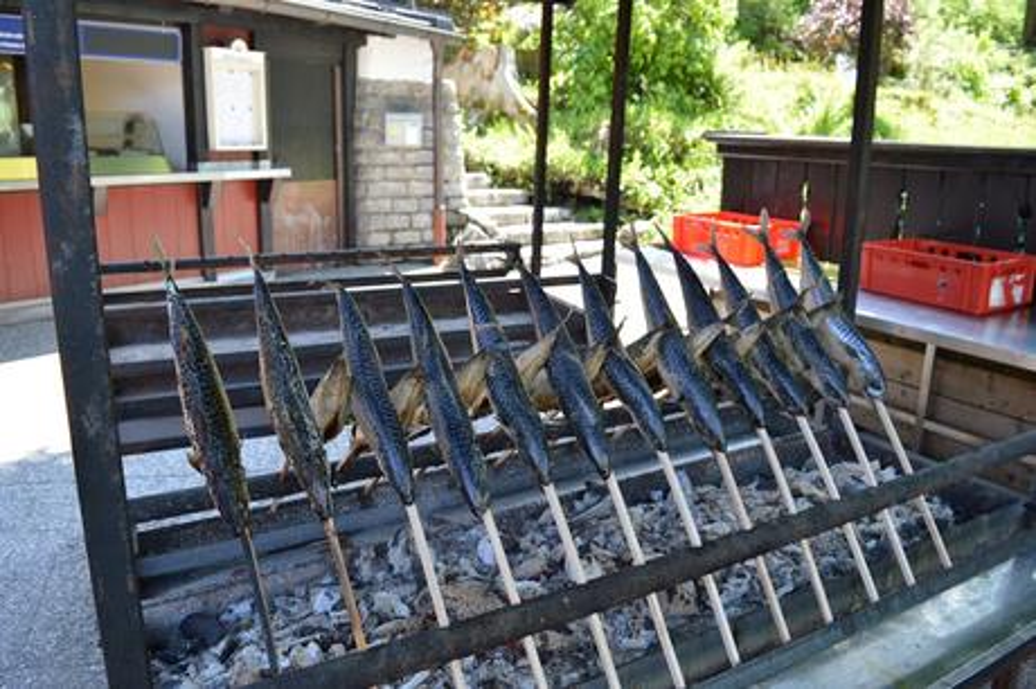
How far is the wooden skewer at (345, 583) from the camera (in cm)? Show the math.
Edges: (327, 518), (362, 649)
Real span ≈ 31.6 cm
Apparent span = sqrt((362 - 327)^2 + (649 - 518)^2) = 136 px
Focal length ≈ 900 px
Distance = focal length * real span / apparent span = 900 * 31.6 / 136 = 209.1 cm
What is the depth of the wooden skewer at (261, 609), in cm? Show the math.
Edges: (245, 528), (277, 673)
Real span ≈ 32.5 cm
Apparent span = sqrt((277 - 245)^2 + (673 - 528)^2) = 148 px
Distance = focal length * real span / apparent span = 900 * 32.5 / 148 = 197.6 cm
